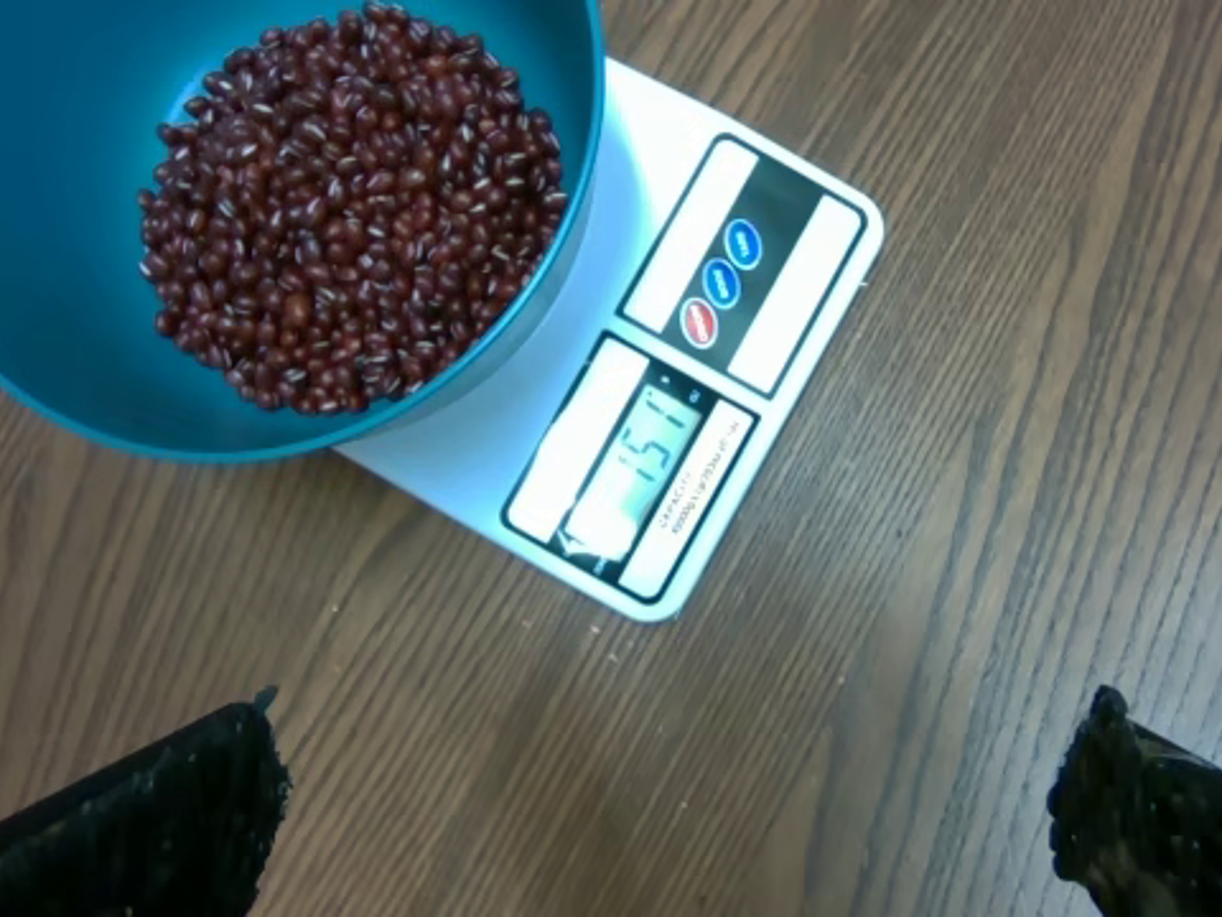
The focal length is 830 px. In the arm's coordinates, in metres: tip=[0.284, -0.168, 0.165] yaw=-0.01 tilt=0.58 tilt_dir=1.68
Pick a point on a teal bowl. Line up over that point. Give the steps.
Teal bowl: pixel (34, 87)
Where the gripper would land: (723, 630)
Error right in the picture ≈ -0.177 m
Error up in the picture ≈ 0.142 m
Picture right, in the arm's axes = (cos(yaw), sin(yaw)) = (cos(-0.01), sin(-0.01)) = (1.000, -0.010)
Picture up, in the arm's axes = (-sin(yaw), cos(yaw)) = (0.010, 1.000)
Move = error right × picture right + error up × picture up = -0.177 × (1.000, -0.010) + 0.142 × (0.010, 1.000) = (-0.176, 0.144) m
Goal = tip + move = (0.284, -0.168) + (-0.176, 0.144) = (0.108, -0.024) m
Distance to move = √((-0.176)² + 0.144²) = 0.227 m
Lined up to begin with (within 0.02 m)? 0.227 ≥ 0.02, so no
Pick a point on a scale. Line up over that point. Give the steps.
Scale: pixel (594, 462)
Where the gripper would land: (723, 630)
Error right in the picture ≈ -0.039 m
Error up in the picture ≈ 0.052 m
Picture right, in the arm's axes = (cos(yaw), sin(yaw)) = (cos(-0.01), sin(-0.01)) = (1.000, -0.010)
Picture up, in the arm's axes = (-sin(yaw), cos(yaw)) = (0.010, 1.000)
Move = error right × picture right + error up × picture up = -0.039 × (1.000, -0.010) + 0.052 × (0.010, 1.000) = (-0.038, 0.052) m
Goal = tip + move = (0.284, -0.168) + (-0.038, 0.052) = (0.246, -0.116) m
Distance to move = √((-0.038)² + 0.052²) = 0.064 m
Lined up to begin with (within 0.02 m)? 0.064 ≥ 0.02, so no
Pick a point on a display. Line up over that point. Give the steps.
Display: pixel (658, 431)
Where the gripper would land: (723, 630)
Error right in the picture ≈ -0.020 m
Error up in the picture ≈ 0.061 m
Picture right, in the arm's axes = (cos(yaw), sin(yaw)) = (cos(-0.01), sin(-0.01)) = (1.000, -0.010)
Picture up, in the arm's axes = (-sin(yaw), cos(yaw)) = (0.010, 1.000)
Move = error right × picture right + error up × picture up = -0.020 × (1.000, -0.010) + 0.061 × (0.010, 1.000) = (-0.019, 0.061) m
Goal = tip + move = (0.284, -0.168) + (-0.019, 0.061) = (0.265, -0.107) m
Distance to move = √((-0.019)² + 0.061²) = 0.064 m
Lined up to begin with (within 0.02 m)? 0.064 ≥ 0.02, so no
